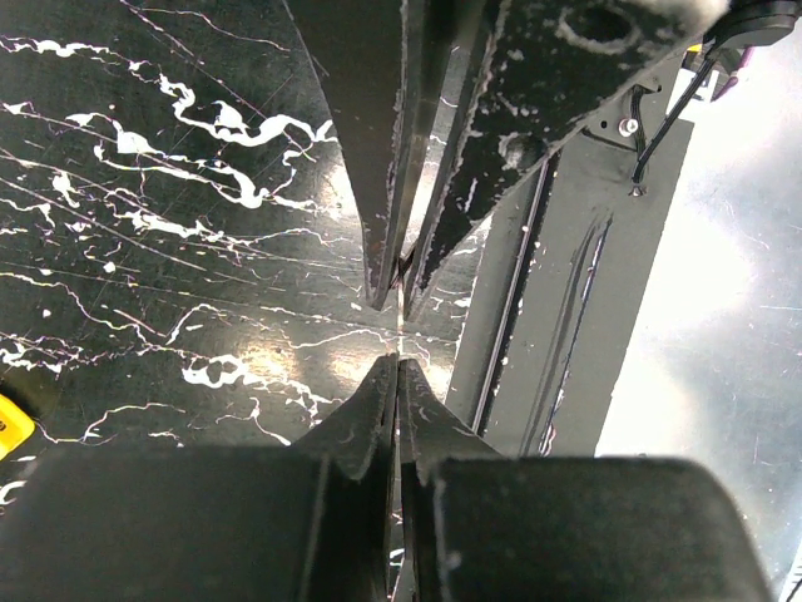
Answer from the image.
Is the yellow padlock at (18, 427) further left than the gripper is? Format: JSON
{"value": true}

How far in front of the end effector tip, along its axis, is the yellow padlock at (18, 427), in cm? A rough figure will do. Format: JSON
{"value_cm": 6}

